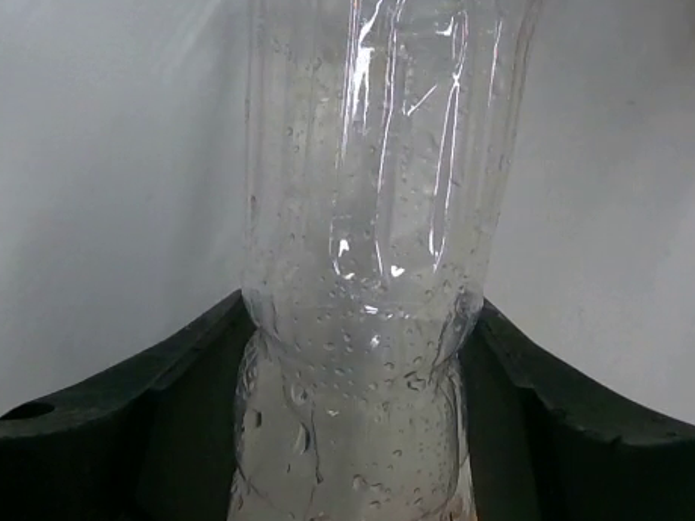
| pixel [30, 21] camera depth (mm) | 172 |
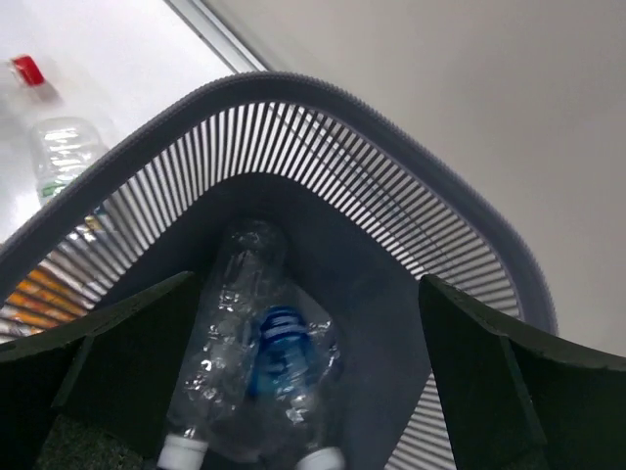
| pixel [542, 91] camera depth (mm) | 330 |
